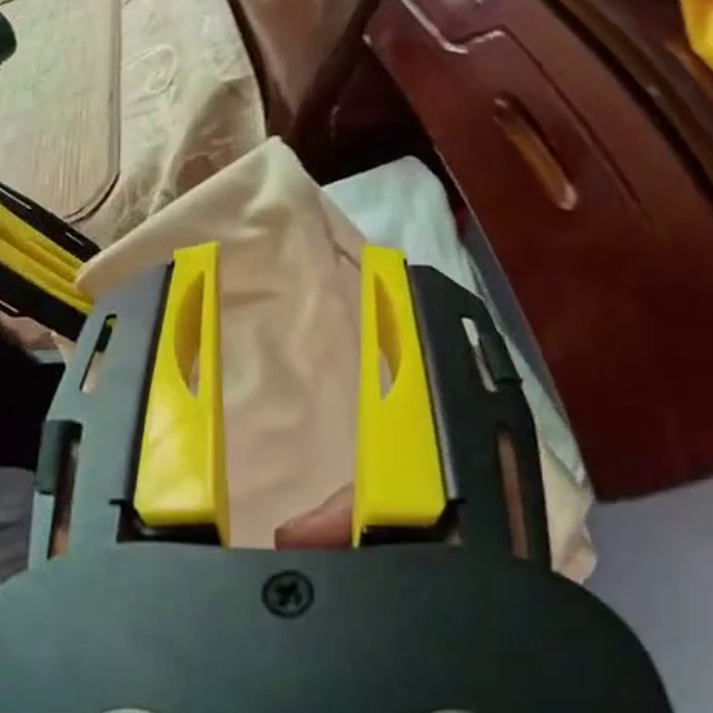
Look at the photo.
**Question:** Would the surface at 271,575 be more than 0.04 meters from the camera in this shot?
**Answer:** Yep

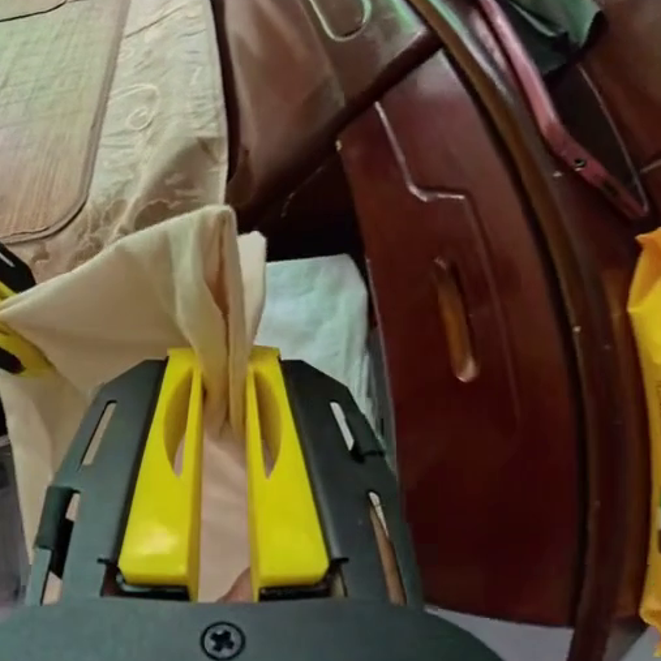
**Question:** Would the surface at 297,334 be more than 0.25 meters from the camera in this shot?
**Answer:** Yep

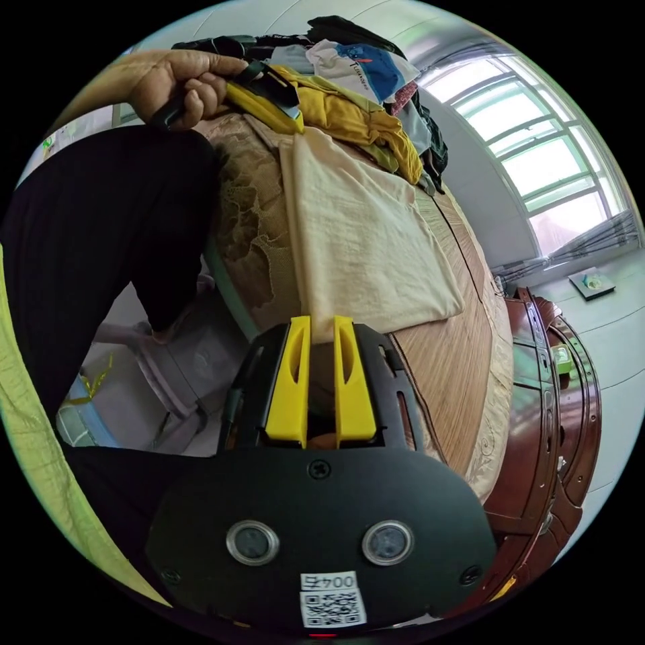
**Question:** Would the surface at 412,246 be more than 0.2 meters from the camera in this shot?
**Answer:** Yep

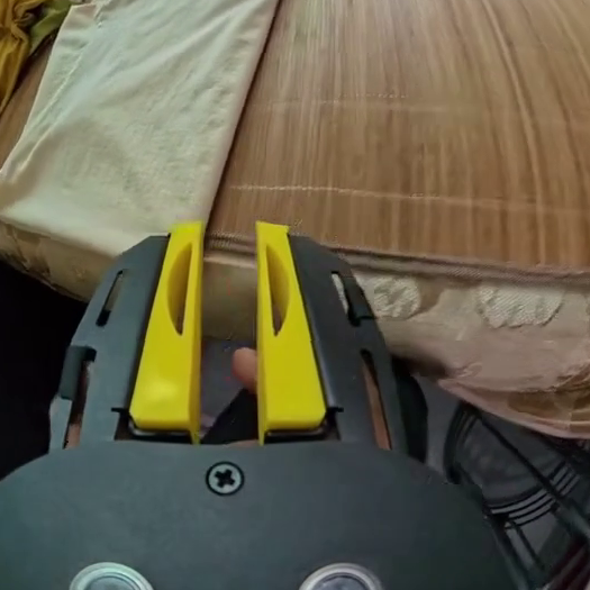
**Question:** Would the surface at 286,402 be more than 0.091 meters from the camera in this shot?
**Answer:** Nope

